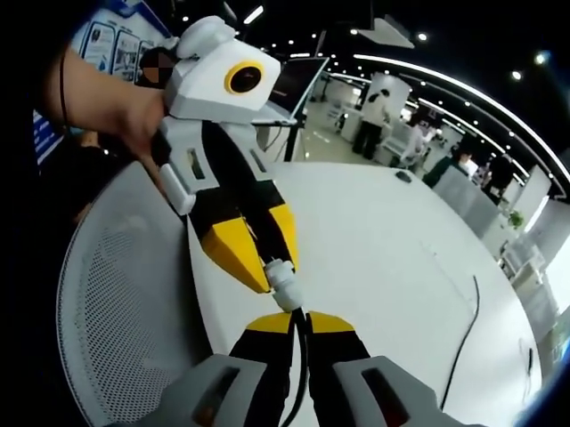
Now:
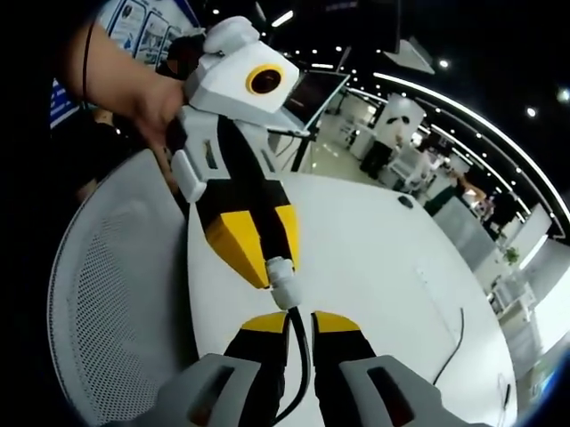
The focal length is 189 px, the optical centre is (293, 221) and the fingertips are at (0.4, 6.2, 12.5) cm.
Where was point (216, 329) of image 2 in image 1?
[228, 325]
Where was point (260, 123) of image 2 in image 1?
[246, 122]
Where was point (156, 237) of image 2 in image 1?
[157, 248]
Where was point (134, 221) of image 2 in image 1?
[133, 236]
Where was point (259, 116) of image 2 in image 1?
[244, 115]
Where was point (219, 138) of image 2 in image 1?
[204, 145]
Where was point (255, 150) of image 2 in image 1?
[243, 151]
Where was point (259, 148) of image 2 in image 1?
[248, 148]
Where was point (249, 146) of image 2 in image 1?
[237, 147]
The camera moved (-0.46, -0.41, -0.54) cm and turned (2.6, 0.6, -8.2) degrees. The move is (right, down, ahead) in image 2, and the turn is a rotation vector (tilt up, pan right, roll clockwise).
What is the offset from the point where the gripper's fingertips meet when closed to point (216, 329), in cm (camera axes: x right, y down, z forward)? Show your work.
Same point in image 1: (228, 325)
Lens distortion: too large to triangulate
Estimated depth ≈ 22.1 cm
Right of the camera ≈ -10.9 cm
Down from the camera ≈ 15.4 cm
Offset = (right, down, depth) − fingertips = (-10.9, 15.4, 22.1) − (0.4, 6.2, 12.5) = (-11.3, 9.2, 9.6) cm
Would the fingertips close on that exact spot? no
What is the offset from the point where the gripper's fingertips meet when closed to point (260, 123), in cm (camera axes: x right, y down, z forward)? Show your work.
Same point in image 1: (246, 122)
Lens distortion: too large to triangulate
Estimated depth ≈ 15.8 cm
Right of the camera ≈ -3.1 cm
Down from the camera ≈ -9.2 cm
Offset = (right, down, depth) − fingertips = (-3.1, -9.2, 15.8) − (0.4, 6.2, 12.5) = (-3.5, -15.4, 3.3) cm
Would the fingertips close on that exact spot? no
